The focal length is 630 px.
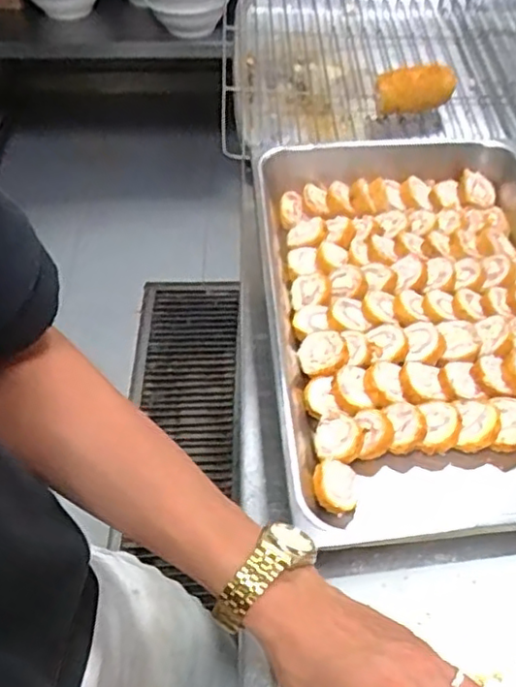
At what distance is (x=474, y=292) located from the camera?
68.1 cm

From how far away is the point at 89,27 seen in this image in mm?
2366

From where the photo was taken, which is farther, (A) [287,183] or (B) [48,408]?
(A) [287,183]

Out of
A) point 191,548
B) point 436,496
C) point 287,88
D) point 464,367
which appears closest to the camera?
point 191,548

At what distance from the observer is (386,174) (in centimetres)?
84.0

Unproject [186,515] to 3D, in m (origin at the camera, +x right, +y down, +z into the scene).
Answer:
(-0.042, 0.102, 0.363)

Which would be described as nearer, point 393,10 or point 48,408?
point 48,408

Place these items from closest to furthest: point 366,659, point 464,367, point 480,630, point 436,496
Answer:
point 366,659 < point 480,630 < point 436,496 < point 464,367

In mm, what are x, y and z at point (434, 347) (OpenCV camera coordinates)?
(175, 5, 616)

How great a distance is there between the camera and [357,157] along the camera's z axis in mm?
840

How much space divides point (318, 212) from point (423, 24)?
0.573 m

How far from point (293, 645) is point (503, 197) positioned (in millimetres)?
675

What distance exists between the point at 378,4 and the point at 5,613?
1.236m

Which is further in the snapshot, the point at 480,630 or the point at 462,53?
the point at 462,53

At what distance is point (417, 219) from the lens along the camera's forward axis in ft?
2.560

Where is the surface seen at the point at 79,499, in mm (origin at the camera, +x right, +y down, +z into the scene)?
(-105, 94, 374)

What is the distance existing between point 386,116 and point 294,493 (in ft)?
2.182

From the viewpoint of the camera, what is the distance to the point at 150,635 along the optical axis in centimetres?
44.6

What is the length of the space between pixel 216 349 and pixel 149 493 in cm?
165.2

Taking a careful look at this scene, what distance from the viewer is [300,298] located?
70.1 centimetres

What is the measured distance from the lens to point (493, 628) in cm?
42.8

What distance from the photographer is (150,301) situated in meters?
2.213

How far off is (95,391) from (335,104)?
749 millimetres
